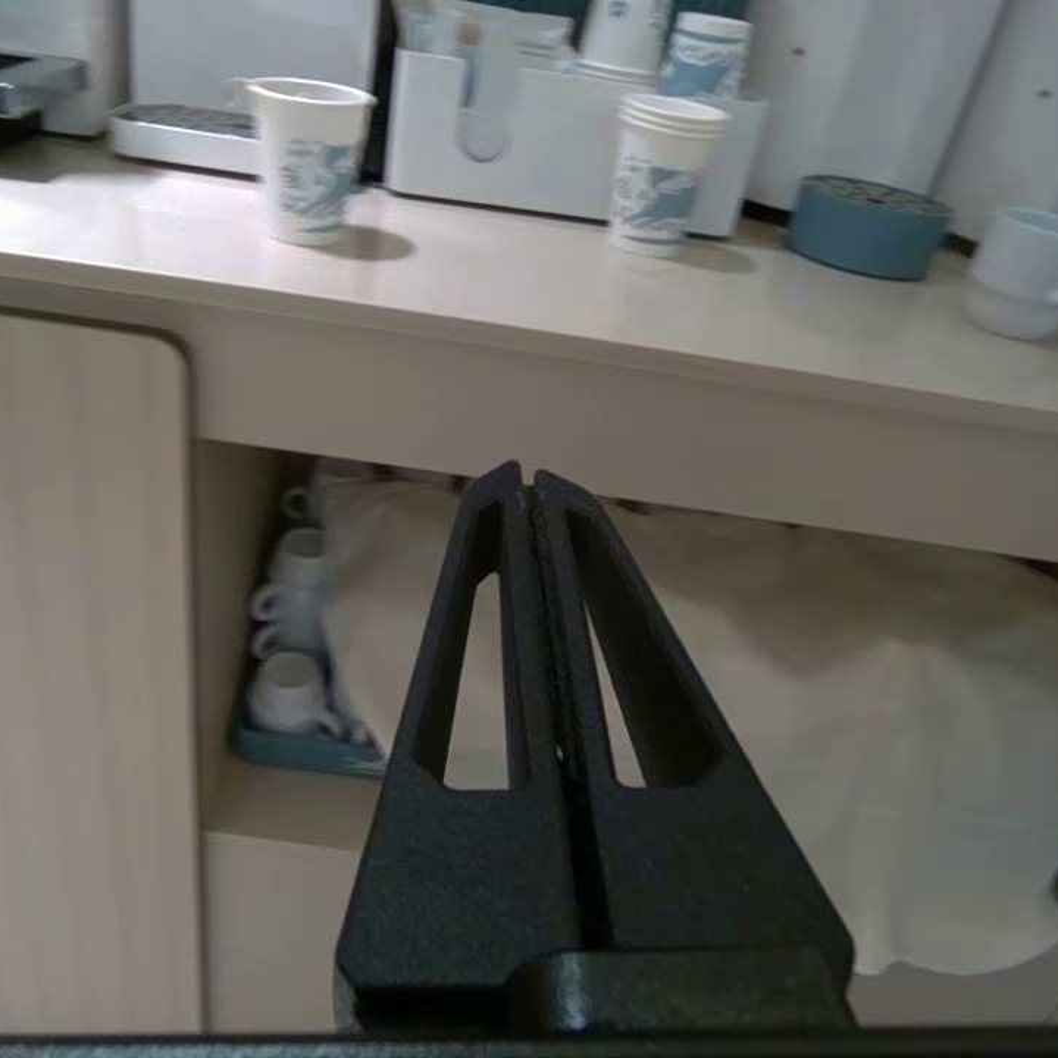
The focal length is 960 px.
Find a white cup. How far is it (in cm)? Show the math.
Location: (669, 127)
Edges: (615, 170), (699, 182)
Span in the image = √((699 - 615)² + (182 - 170)²) = 85 px
Physical span ≈ 6.0 cm
Depth = focal length · physical span / span in the image = 960 · 6.0 / 85 = 67.8 cm
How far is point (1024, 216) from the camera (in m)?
0.67
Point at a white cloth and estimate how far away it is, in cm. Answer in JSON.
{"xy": [885, 651], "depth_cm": 81.5}
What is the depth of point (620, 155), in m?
0.69
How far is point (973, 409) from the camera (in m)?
0.56
